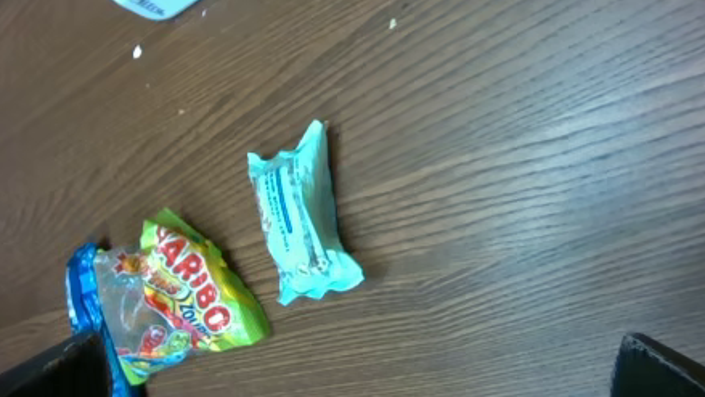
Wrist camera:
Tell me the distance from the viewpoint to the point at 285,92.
Around 0.416 m.
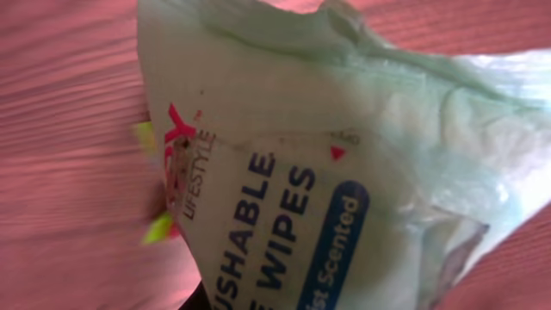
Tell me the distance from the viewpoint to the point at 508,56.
Around 0.278 m.
